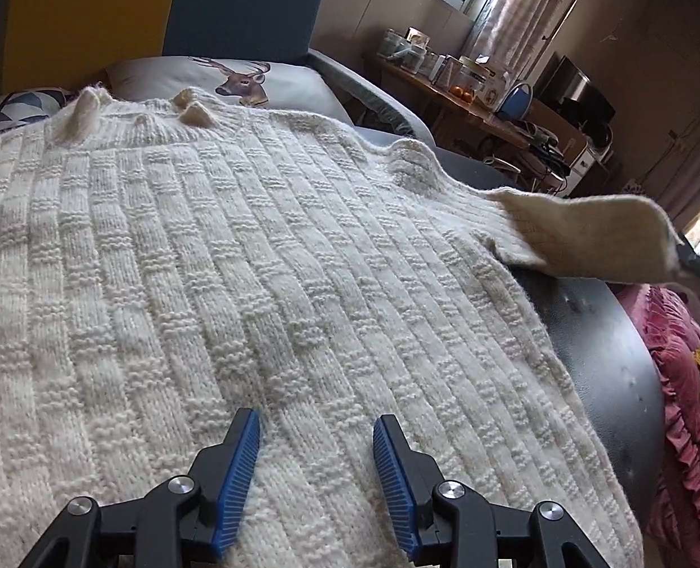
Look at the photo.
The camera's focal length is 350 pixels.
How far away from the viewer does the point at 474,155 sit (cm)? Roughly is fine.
Roughly 111cm.
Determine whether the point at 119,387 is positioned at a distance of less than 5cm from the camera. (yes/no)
No
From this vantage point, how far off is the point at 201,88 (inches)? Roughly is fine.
Somewhere near 20in.
